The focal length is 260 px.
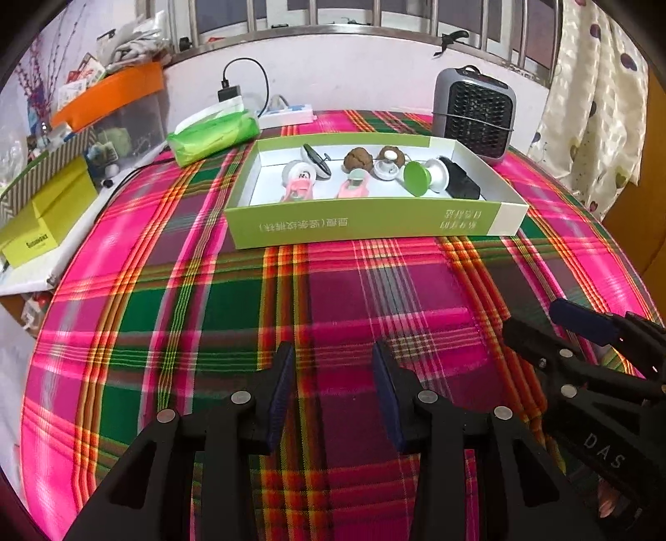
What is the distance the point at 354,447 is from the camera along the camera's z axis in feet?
0.320

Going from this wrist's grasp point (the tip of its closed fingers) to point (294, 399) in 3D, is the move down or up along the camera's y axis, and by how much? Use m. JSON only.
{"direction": "down", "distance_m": 0.021}

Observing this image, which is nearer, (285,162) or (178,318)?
(178,318)

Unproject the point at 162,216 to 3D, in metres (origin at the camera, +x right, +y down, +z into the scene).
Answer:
(-0.179, -0.070, 0.219)

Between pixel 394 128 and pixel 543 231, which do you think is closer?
pixel 543 231

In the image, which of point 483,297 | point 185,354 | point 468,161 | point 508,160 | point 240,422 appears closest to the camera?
point 240,422

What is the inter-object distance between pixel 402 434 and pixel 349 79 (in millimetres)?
631

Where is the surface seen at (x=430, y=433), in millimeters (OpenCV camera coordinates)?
(28, 44, 61)

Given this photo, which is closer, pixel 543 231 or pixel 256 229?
pixel 256 229

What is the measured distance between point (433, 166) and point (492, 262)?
107 mm

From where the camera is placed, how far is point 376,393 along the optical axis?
0.374 ft

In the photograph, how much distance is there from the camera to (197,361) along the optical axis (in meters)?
0.124

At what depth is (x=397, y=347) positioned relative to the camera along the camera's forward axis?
13.0cm

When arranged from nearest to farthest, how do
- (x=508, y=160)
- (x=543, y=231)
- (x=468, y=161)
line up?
1. (x=543, y=231)
2. (x=468, y=161)
3. (x=508, y=160)

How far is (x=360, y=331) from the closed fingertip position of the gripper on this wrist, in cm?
1.8

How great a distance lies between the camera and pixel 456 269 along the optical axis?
165 millimetres

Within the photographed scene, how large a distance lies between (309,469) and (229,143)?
385 millimetres

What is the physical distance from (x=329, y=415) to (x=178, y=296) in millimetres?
124

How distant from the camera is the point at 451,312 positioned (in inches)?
5.62

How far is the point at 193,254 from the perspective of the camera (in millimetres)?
179

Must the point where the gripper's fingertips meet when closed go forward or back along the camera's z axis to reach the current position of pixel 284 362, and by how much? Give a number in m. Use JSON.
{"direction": "back", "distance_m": 0.031}

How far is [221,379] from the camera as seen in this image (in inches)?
4.66

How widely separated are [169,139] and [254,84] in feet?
0.966

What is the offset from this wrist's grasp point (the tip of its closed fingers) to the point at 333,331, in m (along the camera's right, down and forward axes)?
(0.001, -0.009, 0.007)

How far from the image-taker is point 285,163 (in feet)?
0.872

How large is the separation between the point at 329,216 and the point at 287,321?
7.1 cm

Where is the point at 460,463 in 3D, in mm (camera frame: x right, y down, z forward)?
(32, 45, 47)
